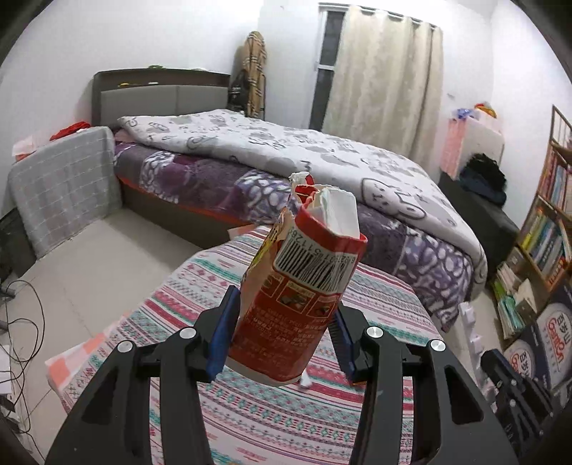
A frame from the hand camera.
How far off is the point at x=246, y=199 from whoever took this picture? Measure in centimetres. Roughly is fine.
Looks like 66 cm.
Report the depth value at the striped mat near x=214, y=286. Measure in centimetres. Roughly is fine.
I'd say 42 cm.
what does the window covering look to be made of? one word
fabric
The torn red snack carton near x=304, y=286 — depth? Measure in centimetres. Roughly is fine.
Somewhere near 8 cm.
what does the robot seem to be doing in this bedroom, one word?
tidying
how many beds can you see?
just one
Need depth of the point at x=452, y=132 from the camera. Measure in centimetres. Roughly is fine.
155 cm or so.
